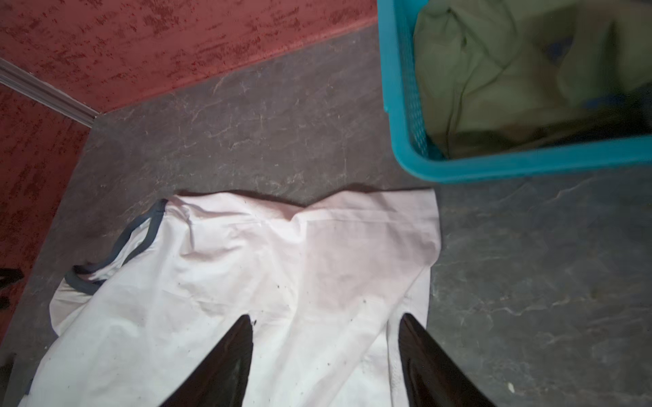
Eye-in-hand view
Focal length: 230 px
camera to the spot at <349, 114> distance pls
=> Roughly 32.4cm from the viewpoint.
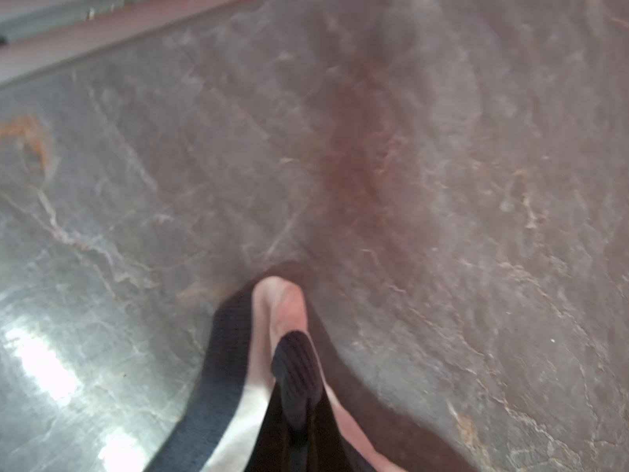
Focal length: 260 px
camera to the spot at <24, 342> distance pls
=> Roughly 8.2cm from the viewpoint.
